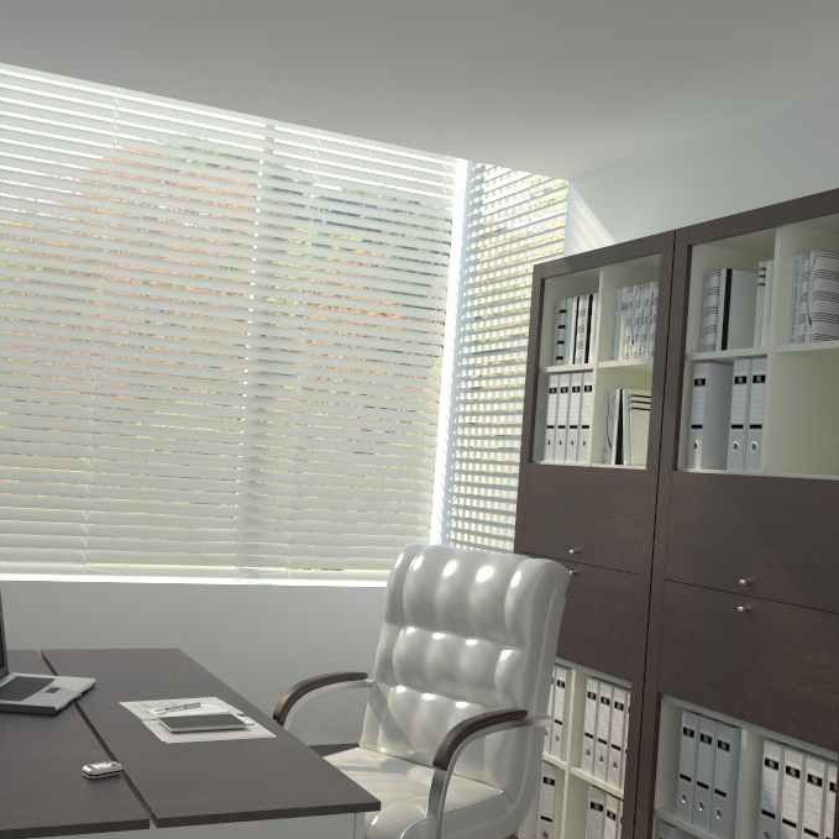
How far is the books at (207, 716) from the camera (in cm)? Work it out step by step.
Opposite edges: (153, 713), (238, 717)
Real size ≈ 23.1 cm
Apparent size = √((238 − 153)² + (717 − 713)²) = 85 px
Focal length ≈ 1100 px
Distance = focal length × real size / apparent size = 1100 × 23.1 / 85 = 298.9 cm
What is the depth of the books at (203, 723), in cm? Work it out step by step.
Opposite edges: (164, 725), (241, 720)
Real size ≈ 20.2 cm
Apparent size = √((241 − 164)² + (725 − 720)²) = 77 px
Distance = focal length × real size / apparent size = 1100 × 20.2 / 77 = 288.6 cm
